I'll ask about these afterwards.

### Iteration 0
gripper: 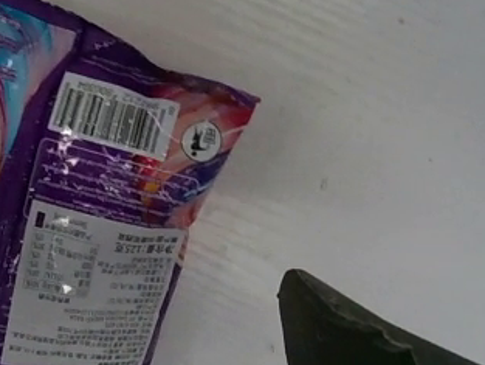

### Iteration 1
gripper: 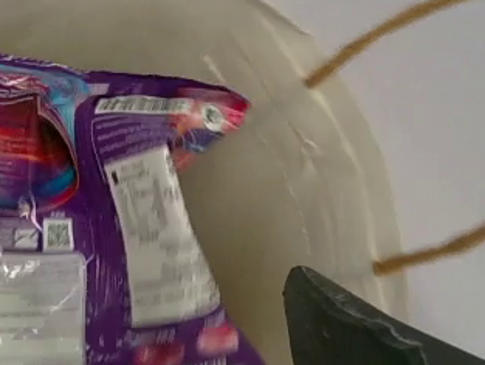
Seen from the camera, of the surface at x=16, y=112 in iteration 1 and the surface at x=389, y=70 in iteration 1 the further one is the surface at x=389, y=70 in iteration 1.
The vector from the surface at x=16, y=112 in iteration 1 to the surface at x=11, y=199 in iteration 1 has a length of 3.0 cm.
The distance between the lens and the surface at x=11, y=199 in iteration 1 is 19.6 cm.
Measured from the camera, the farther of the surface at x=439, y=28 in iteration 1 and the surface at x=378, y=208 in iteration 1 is the surface at x=439, y=28 in iteration 1.
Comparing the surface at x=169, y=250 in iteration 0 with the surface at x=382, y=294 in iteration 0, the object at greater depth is the surface at x=382, y=294 in iteration 0.
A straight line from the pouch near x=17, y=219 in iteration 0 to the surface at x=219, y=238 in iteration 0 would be 7.5 cm long.
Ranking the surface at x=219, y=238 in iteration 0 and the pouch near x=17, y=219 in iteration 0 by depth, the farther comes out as the surface at x=219, y=238 in iteration 0.
